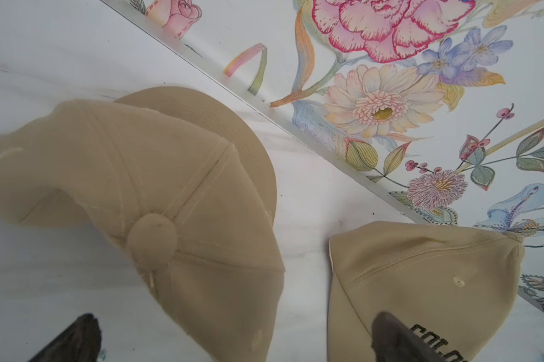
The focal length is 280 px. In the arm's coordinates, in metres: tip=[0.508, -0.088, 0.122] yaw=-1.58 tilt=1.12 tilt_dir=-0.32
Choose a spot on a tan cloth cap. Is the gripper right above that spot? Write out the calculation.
Tan cloth cap: pixel (436, 274)
Going straight down, the gripper lands at: (221, 332)
Error right in the image ≈ 0.213 m
Error up in the image ≈ 0.049 m
Image right, in the arm's axes = (cos(yaw), sin(yaw)) = (cos(-1.58), sin(-1.58)) = (-0.009, -1.000)
Image up, in the arm's axes = (-sin(yaw), cos(yaw)) = (1.000, -0.009)
Move = error right * image right + error up * image up = 0.213 * (-0.009, -1.000) + 0.049 * (1.000, -0.009) = (0.047, -0.213) m
Goal = tip + move = (0.508, -0.088) + (0.047, -0.213) = (0.555, -0.301) m
Length of the move = sqrt(0.047^2 + (-0.213)^2) = 0.218 m
Lined up (within 0.02 m)? 0.218 >= 0.02, so no
